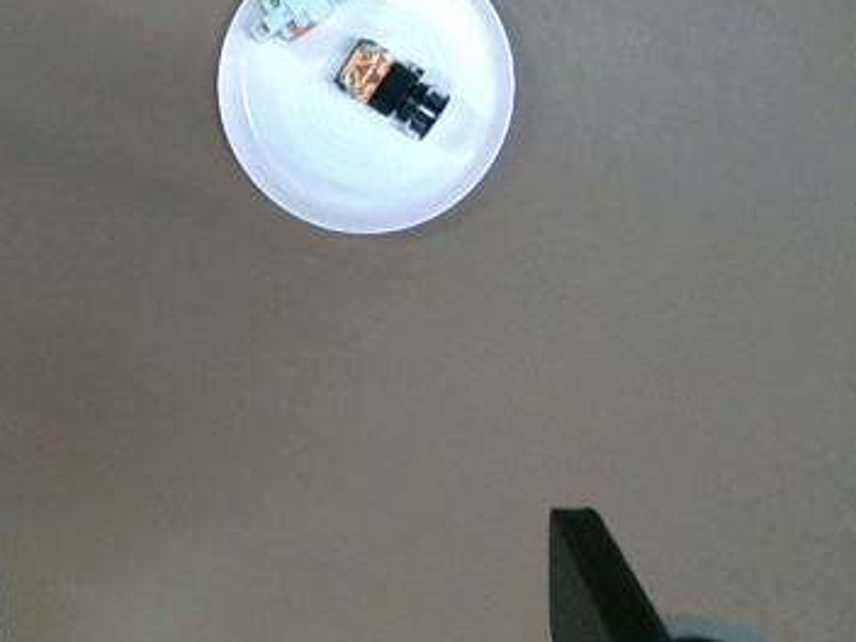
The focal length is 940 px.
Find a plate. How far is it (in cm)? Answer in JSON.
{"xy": [319, 151], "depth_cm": 61.0}
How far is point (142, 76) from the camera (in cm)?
61.2
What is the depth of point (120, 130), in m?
0.618
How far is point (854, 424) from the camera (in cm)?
61.2
